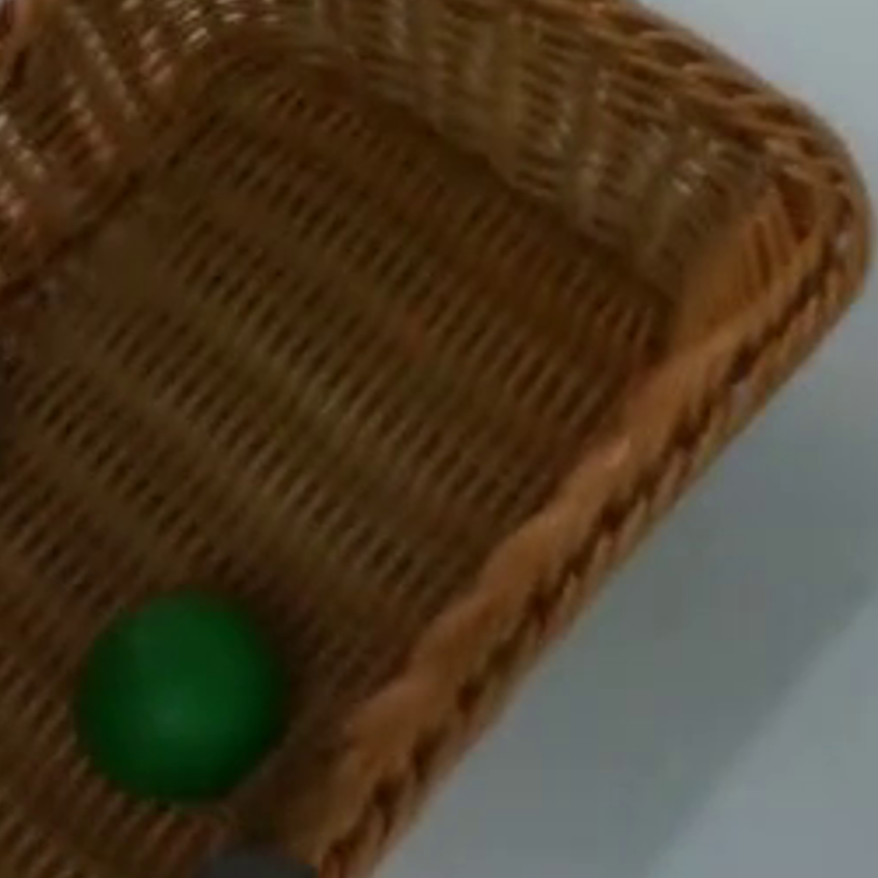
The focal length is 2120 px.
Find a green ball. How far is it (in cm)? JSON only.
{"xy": [183, 690], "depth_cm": 45.3}
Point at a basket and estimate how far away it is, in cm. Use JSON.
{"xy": [362, 264], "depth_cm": 52.7}
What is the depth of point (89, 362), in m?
0.517
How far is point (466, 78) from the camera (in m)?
0.523
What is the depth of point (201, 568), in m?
0.496
